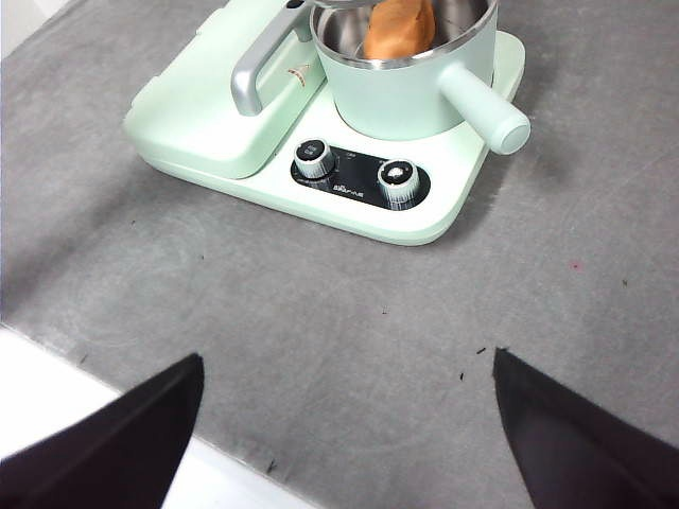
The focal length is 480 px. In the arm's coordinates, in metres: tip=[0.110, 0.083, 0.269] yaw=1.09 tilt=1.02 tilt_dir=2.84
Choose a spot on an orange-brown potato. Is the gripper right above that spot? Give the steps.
Orange-brown potato: pixel (399, 28)
Going straight down, the gripper lands: below the picture
Error right in the picture ≈ 0.012 m
Error up in the picture ≈ 0.332 m
Picture right, in the arm's axes = (cos(yaw), sin(yaw)) = (cos(1.09), sin(1.09)) = (0.462, 0.887)
Picture up, in the arm's axes = (-sin(yaw), cos(yaw)) = (-0.887, 0.462)
Move = error right · picture right + error up · picture up = 0.012 · (0.462, 0.887) + 0.332 · (-0.887, 0.462) = (-0.289, 0.164) m
Goal = tip + move = (0.110, 0.083) + (-0.289, 0.164) = (-0.179, 0.247) m
Distance to move = √((-0.289)² + 0.164²) = 0.332 m
Lined up (within 0.02 m)? 0.332 ≥ 0.02, so no
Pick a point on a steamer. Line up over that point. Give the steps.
Steamer: pixel (408, 80)
Going straight down, the gripper lands: below the picture
Error right in the picture ≈ 0.014 m
Error up in the picture ≈ 0.282 m
Picture right, in the arm's axes = (cos(yaw), sin(yaw)) = (cos(1.09), sin(1.09)) = (0.462, 0.887)
Picture up, in the arm's axes = (-sin(yaw), cos(yaw)) = (-0.887, 0.462)
Move = error right · picture right + error up · picture up = 0.014 · (0.462, 0.887) + 0.282 · (-0.887, 0.462) = (-0.244, 0.143) m
Goal = tip + move = (0.110, 0.083) + (-0.244, 0.143) = (-0.134, 0.226) m
Distance to move = √((-0.244)² + 0.143²) = 0.283 m
Lined up before the move (within 0.02 m)? 0.283 ≥ 0.02, so no
